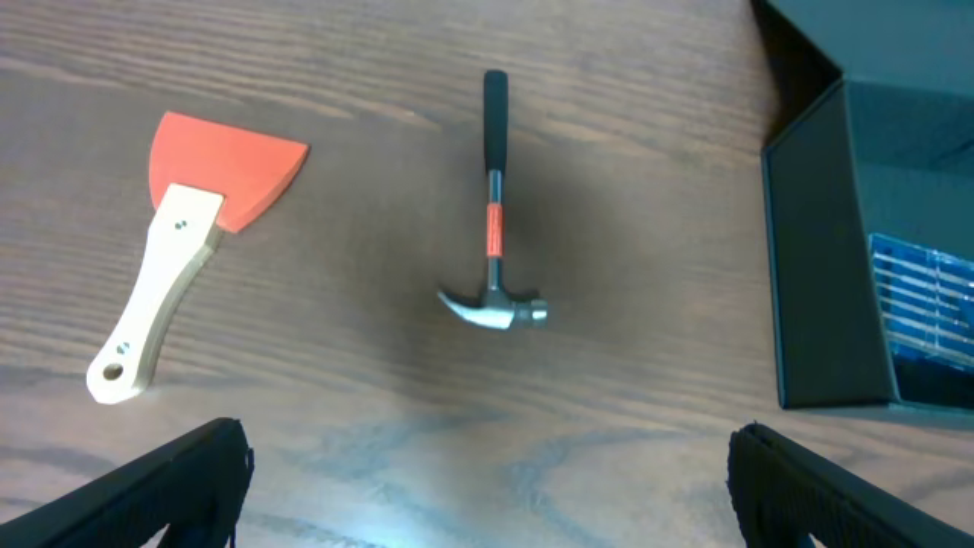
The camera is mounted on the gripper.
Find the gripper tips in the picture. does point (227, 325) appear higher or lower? higher
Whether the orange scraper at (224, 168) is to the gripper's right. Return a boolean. false
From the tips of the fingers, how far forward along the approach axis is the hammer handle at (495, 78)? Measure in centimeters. 30.2 cm
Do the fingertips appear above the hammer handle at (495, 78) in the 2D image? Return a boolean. false
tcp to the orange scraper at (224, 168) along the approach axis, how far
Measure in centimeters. 23.7 cm
